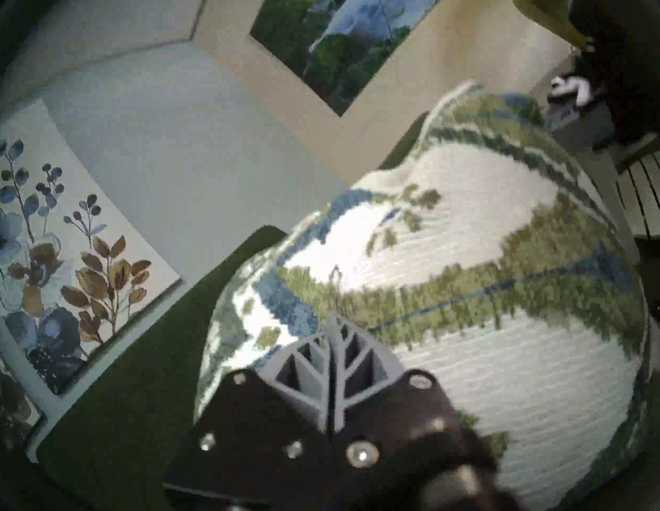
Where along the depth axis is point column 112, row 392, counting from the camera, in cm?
46.8
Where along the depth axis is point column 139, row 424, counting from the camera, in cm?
44.1
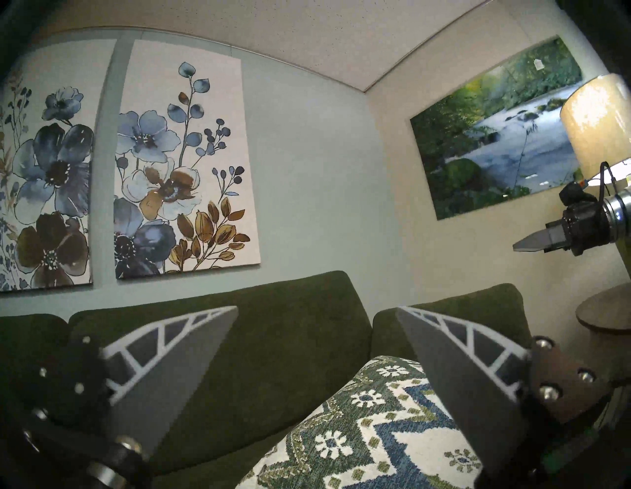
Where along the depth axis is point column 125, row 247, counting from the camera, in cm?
85.3
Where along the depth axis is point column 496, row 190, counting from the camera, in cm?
131.9
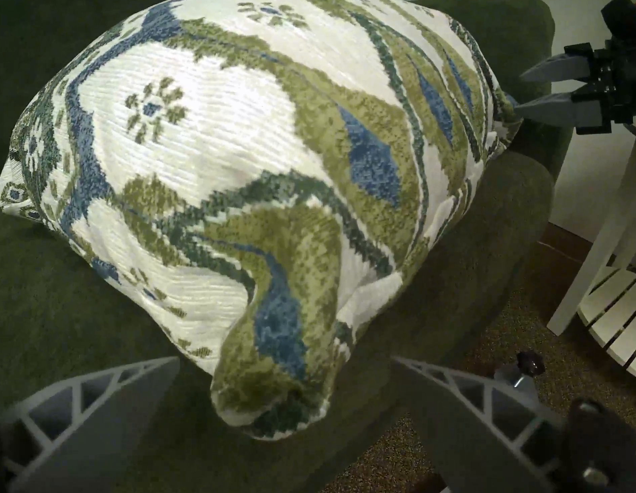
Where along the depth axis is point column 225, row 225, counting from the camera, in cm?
11.5
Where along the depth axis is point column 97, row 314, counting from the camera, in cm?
24.5
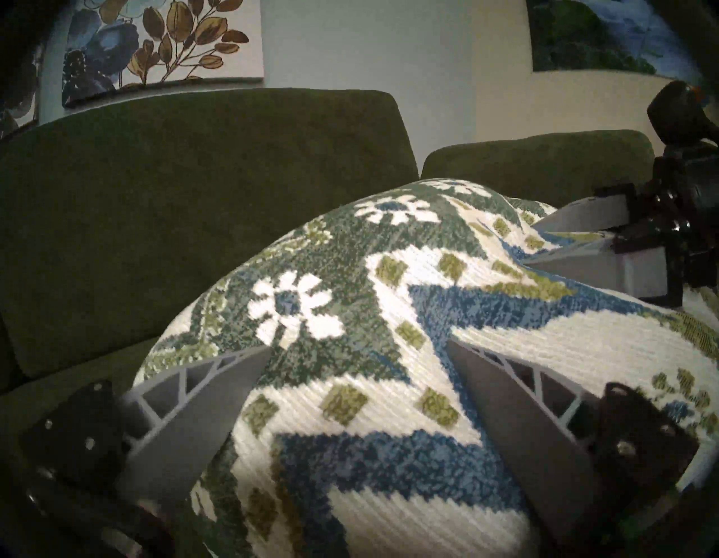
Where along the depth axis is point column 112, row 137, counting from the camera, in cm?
37.5
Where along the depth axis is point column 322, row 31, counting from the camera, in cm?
84.1
